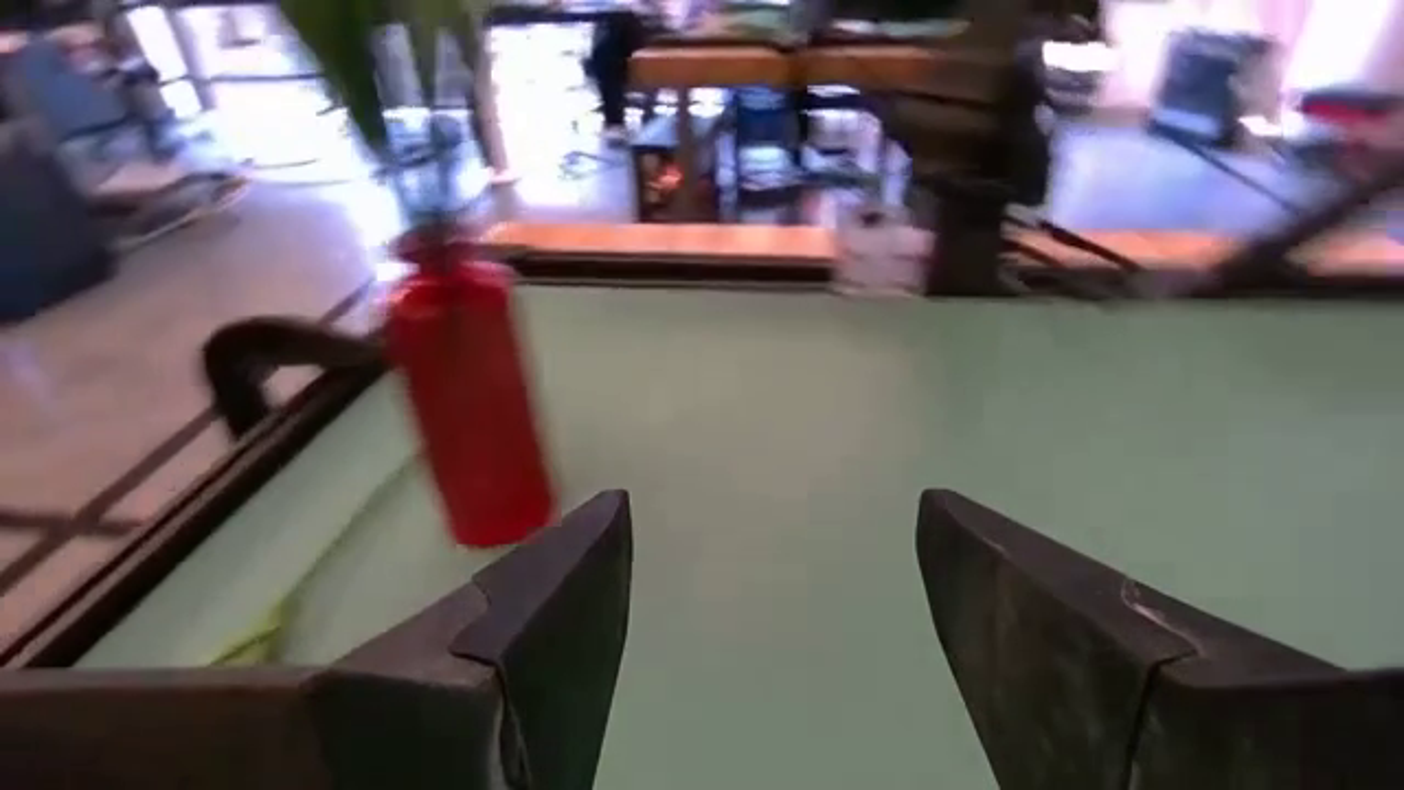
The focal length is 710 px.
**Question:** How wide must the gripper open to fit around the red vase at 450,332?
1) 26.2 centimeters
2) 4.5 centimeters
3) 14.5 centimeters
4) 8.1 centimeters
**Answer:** 2

